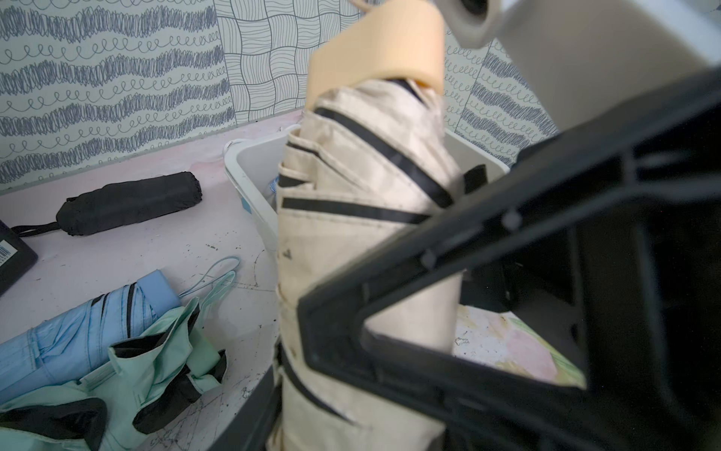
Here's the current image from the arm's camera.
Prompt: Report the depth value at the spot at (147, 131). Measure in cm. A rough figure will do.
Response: Approx. 48 cm.

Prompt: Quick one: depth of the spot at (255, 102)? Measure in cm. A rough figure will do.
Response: Approx. 60 cm.

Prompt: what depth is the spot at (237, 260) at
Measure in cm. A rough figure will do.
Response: Approx. 35 cm.

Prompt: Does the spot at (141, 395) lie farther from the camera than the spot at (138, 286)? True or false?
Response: False.

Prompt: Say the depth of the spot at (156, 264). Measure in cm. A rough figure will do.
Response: Approx. 33 cm.

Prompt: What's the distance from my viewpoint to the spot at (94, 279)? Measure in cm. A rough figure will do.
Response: Approx. 31 cm.

